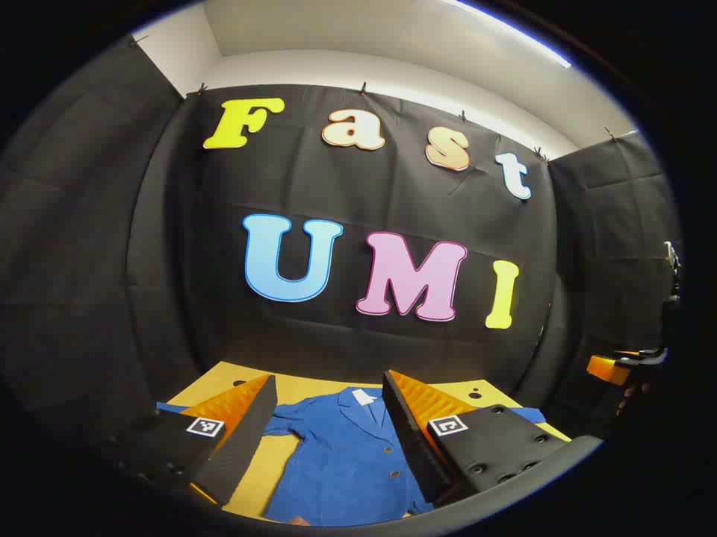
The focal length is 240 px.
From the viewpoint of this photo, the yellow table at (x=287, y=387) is 0.683 m away.
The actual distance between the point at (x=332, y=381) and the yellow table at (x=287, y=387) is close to 0.178 m.
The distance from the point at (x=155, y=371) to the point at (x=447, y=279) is 1.207 m.
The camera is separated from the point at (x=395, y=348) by 0.791 m.
